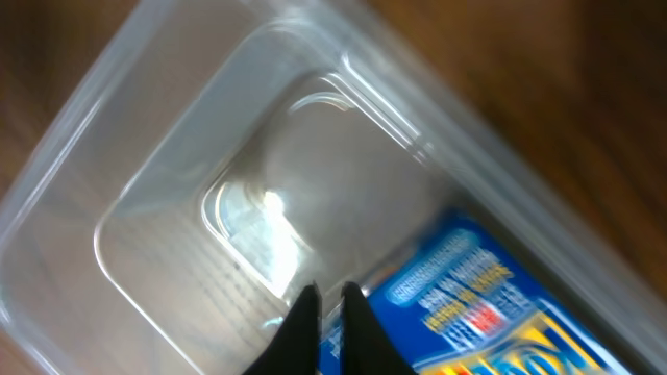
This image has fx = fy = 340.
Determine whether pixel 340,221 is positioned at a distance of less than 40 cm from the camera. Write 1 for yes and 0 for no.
1
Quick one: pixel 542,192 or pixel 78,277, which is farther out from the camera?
Pixel 78,277, I'd say.
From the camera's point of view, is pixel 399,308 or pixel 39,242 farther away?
Looks like pixel 39,242.
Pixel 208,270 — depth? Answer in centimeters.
19.7 cm or so.
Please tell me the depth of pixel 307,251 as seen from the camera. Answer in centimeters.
I'd estimate 18.6 cm.
